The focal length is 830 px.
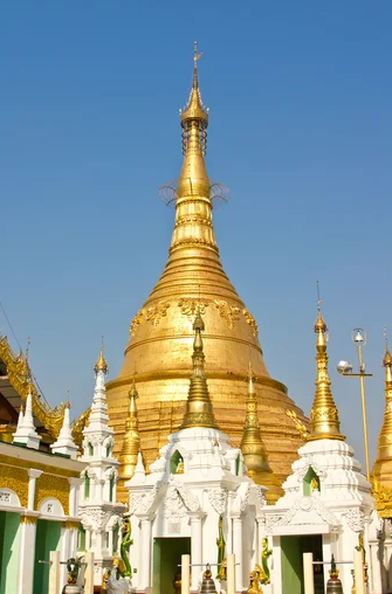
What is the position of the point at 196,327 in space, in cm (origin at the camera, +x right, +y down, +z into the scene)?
(0, 97, 2580)

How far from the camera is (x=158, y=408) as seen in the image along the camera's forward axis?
3406cm

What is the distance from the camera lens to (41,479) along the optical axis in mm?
17240

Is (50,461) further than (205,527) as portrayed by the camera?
No

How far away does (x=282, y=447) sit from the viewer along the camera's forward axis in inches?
1319

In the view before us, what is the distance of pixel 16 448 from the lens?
53.6 ft

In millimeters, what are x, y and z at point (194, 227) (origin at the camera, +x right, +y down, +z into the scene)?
(-58, -3503, 41706)

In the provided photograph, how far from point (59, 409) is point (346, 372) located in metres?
11.1

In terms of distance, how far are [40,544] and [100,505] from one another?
667 cm

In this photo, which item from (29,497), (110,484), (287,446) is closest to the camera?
(29,497)

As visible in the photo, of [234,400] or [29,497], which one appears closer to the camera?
[29,497]

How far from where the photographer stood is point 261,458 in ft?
94.2

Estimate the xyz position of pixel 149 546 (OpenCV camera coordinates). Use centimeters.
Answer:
(-121, 646, 2146)

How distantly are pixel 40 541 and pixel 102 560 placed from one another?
20.7 ft

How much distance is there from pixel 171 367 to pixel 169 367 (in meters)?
0.12

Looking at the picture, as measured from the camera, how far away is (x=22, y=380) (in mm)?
22634

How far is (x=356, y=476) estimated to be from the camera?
73.7 ft

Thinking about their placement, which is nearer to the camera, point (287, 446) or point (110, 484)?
point (110, 484)

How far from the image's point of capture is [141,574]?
69.7 feet

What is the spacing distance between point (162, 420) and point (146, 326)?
20.6ft

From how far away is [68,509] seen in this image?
18132 mm

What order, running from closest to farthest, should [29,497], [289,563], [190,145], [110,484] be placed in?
[29,497] < [289,563] < [110,484] < [190,145]

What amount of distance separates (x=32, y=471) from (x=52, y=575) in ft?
6.88
